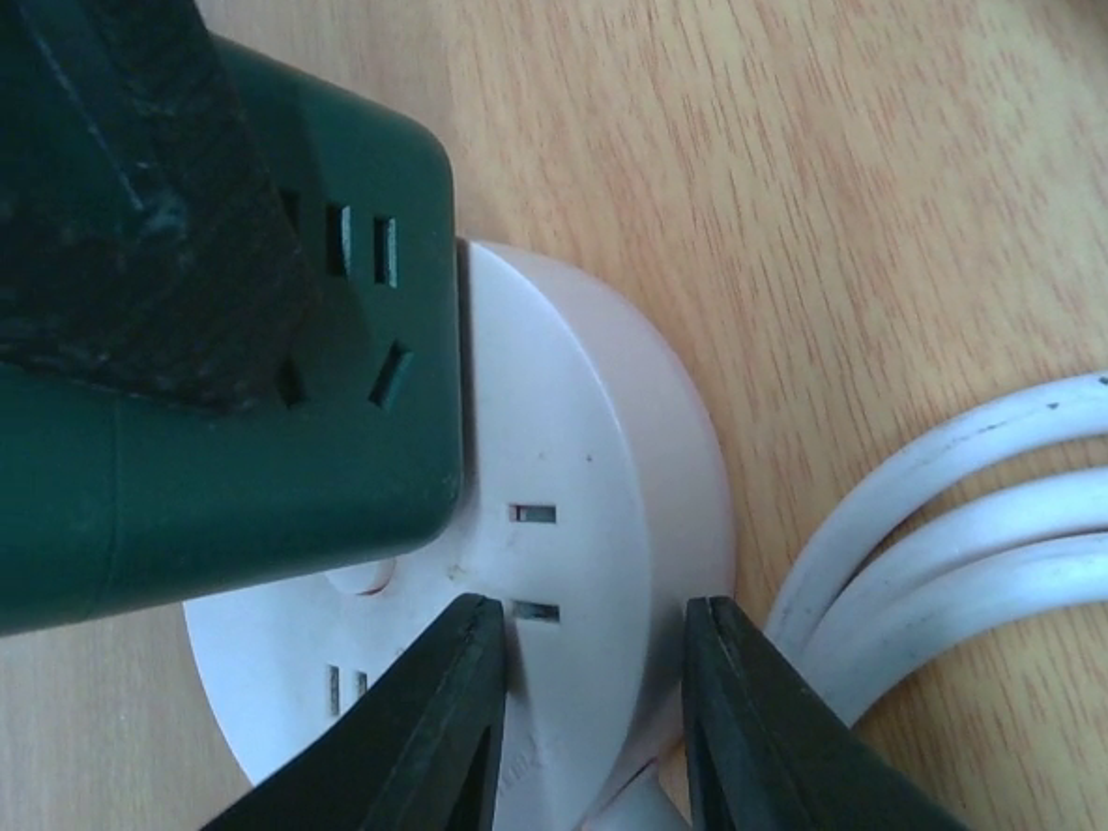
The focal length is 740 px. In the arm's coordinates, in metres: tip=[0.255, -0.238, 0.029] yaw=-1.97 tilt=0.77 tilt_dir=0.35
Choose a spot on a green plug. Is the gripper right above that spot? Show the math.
Green plug: at (244, 476)
Where the gripper would land: (597, 635)
Offset right in the image ≈ -0.009 m
Offset up in the image ≈ 0.022 m
Image right, in the arm's axes = (cos(yaw), sin(yaw)) = (cos(-1.97), sin(-1.97)) = (-0.389, -0.921)
Image up, in the arm's axes = (-sin(yaw), cos(yaw)) = (0.921, -0.389)
Move = offset right × image right + offset up × image up = -0.009 × (-0.389, -0.921) + 0.022 × (0.921, -0.389) = (0.024, 0.000) m
New position = tip + move = (0.255, -0.238) + (0.024, 0.000) = (0.279, -0.238) m
Distance to move = √(0.024² + 0.000²) = 0.024 m
Lined up (within 0.02 m)? 0.024 ≥ 0.02, so no
